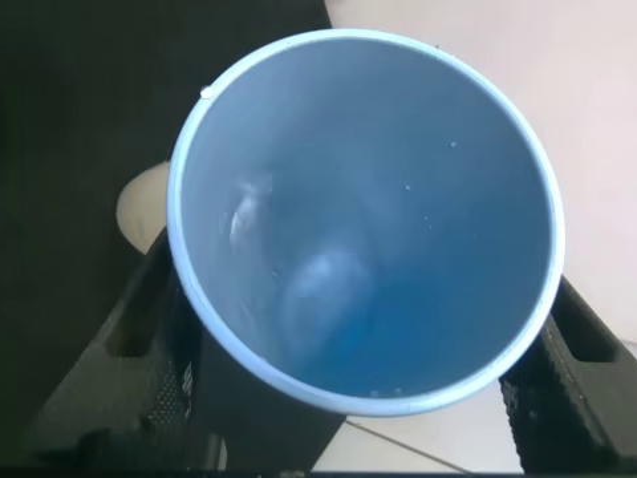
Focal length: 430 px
pixel 376,179 vs pixel 588,36, which is further away
a. pixel 376,179
b. pixel 588,36
b
What's the range from the camera to pixel 580,129?
a. 755 mm
b. 390 mm
c. 2824 mm
d. 1460 mm
b
How far back is pixel 531,104 relative to pixel 39,367, as seen by the camera?
a. 95 mm
b. 150 mm
b
How much distance separates the camera from pixel 267,460?
a. 400 mm
b. 794 mm
a
Camera distance of pixel 579,205?
a. 305 mm
b. 610 mm
c. 431 mm
d. 216 mm
c
